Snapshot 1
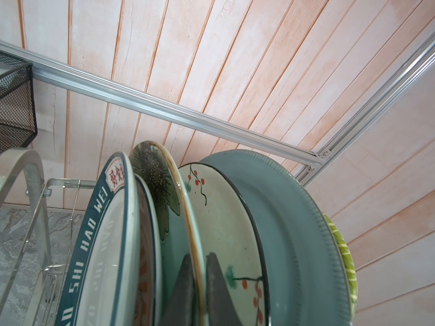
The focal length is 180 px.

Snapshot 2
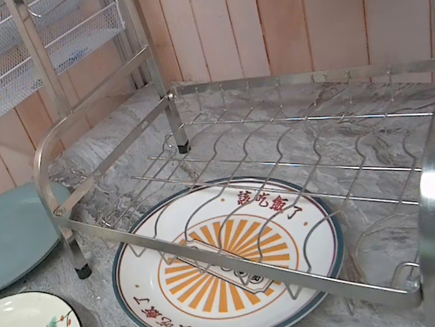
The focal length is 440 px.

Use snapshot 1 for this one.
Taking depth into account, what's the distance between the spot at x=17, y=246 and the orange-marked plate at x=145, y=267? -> Around 52.9 centimetres.
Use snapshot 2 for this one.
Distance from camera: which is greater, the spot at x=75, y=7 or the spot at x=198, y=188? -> The spot at x=75, y=7.
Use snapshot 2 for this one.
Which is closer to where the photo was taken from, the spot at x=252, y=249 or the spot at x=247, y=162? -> The spot at x=252, y=249.
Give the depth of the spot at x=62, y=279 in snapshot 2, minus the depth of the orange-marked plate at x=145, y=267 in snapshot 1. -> 37.0 centimetres.
